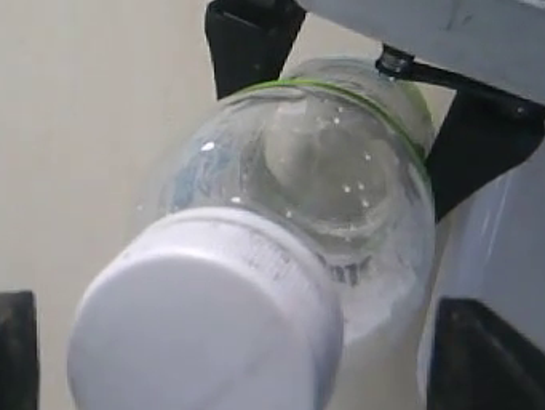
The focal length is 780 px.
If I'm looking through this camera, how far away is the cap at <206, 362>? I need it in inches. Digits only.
3.9

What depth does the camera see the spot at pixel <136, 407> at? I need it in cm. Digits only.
10.3

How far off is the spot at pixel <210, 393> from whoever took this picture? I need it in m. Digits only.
0.099

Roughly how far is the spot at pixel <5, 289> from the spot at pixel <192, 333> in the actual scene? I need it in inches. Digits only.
14.3

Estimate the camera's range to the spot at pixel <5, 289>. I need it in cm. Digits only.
43.4

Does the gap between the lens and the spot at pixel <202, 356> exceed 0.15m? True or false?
False.

